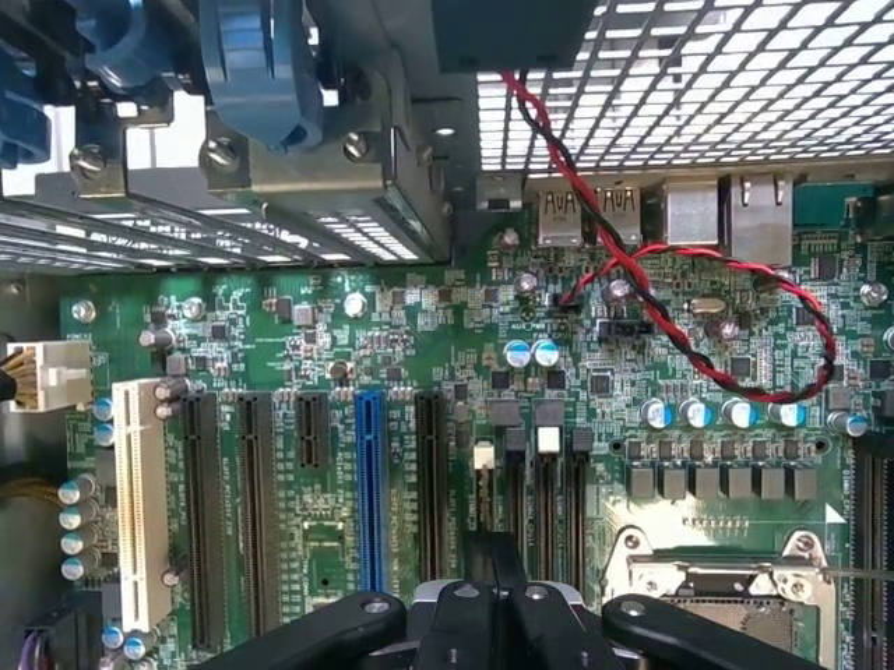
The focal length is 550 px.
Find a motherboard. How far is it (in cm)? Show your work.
Pixel: (340, 422)
Edges: (67, 438), (849, 438)
Span in pixels = 849 - 67 = 782 px
True span ~ 27.4 cm
Distance from the camera = focal length * true span / span in pixels = 550 * 27.4 / 782 = 19.3 cm
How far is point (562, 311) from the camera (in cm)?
17.3
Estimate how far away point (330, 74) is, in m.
0.075
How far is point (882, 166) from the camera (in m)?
0.148
